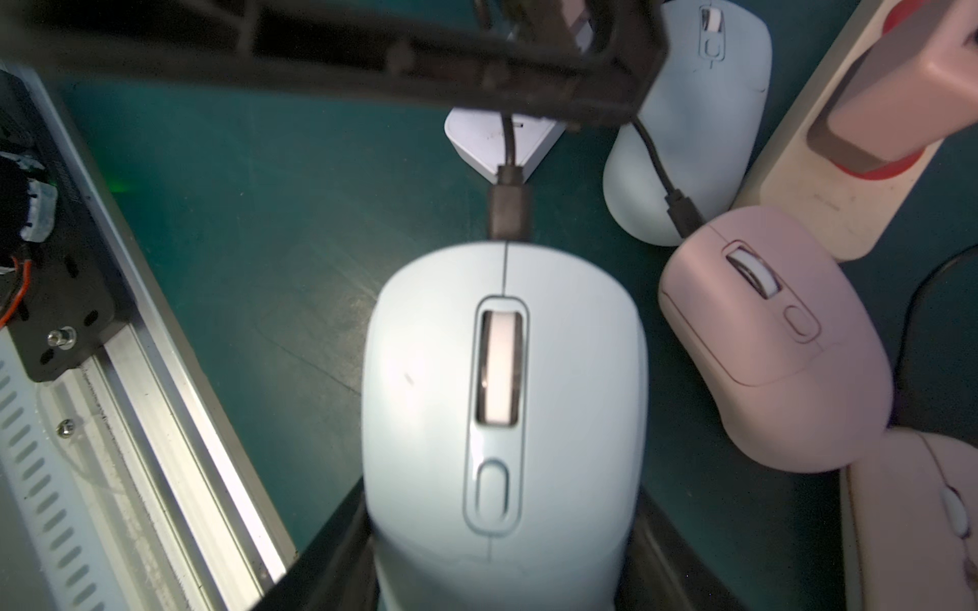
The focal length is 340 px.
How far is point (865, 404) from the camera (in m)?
0.122
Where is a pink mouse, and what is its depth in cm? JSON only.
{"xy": [768, 343], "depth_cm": 12.8}
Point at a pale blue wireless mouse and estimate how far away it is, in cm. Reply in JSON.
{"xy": [504, 369], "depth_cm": 6.7}
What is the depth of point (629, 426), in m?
0.069
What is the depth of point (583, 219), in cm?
18.0
